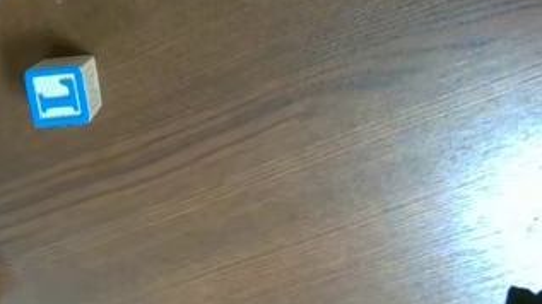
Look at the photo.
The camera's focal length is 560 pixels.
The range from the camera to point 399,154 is 329 millimetres.
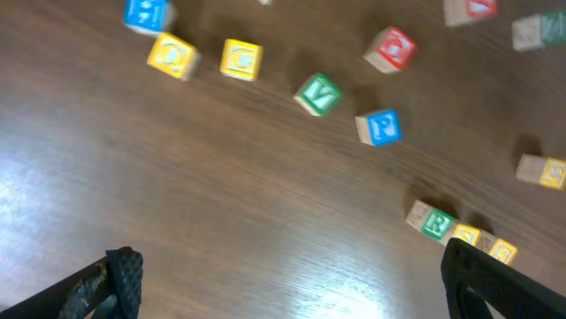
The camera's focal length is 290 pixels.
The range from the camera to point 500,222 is 363 millimetres.
